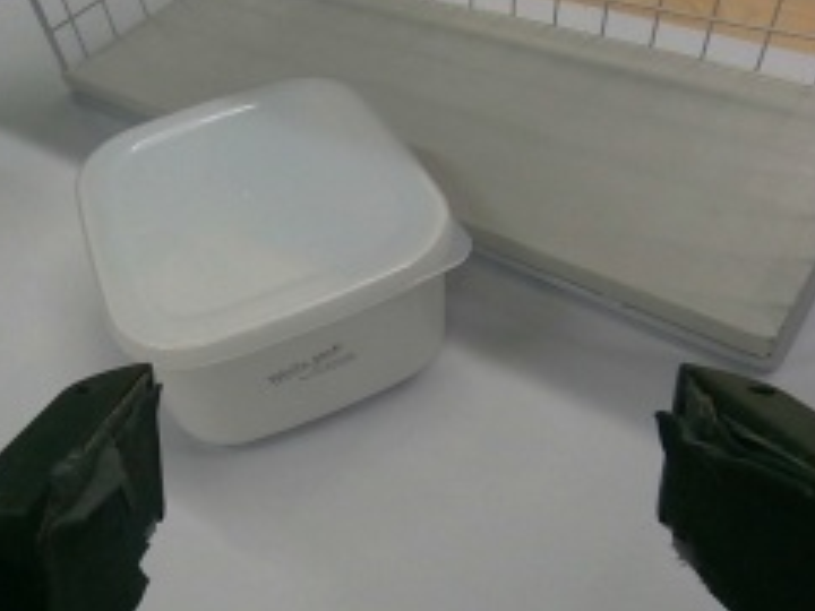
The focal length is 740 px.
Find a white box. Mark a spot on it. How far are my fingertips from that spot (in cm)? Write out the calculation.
Where the fingertips would meet: pixel (406, 412), depth ≈ 11.2 cm
White box: pixel (266, 249), depth ≈ 23.4 cm
Forward = object depth − fingertip depth = 23.4 − 11.2 = 12.2 cm
Right of the fingertips ≈ -3.5 cm
Down from the fingertips ≈ -4.4 cm
Straight-line distance = √(forward² + right² + down²) = √(12.2² + (-3.5)² + (-4.4)²) = 13.4 cm
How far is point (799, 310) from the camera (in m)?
0.252
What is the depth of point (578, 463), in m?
0.245
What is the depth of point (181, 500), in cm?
25.5
